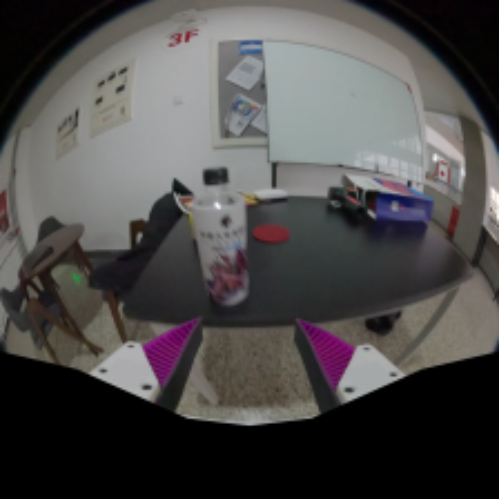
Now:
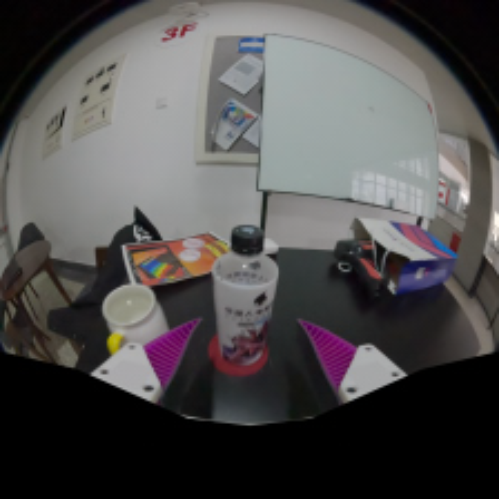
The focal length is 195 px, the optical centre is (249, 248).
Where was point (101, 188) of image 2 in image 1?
[125, 176]
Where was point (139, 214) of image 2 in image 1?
[177, 184]
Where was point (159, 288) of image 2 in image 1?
hidden
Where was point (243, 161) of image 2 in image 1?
[254, 144]
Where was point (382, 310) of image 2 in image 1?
[364, 224]
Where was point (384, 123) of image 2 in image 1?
[365, 105]
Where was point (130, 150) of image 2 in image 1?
[152, 141]
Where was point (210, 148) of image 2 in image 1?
[224, 135]
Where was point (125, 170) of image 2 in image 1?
[149, 158]
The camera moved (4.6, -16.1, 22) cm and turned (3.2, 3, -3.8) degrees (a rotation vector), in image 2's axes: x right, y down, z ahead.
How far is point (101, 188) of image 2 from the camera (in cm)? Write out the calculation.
Match in image 1: (125, 176)
Lens distortion: too large to triangulate
Depth ≈ 115.1 cm
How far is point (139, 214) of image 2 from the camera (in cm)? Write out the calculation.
Match in image 1: (177, 184)
Lens distortion: too large to triangulate
Depth ≈ 66.0 cm
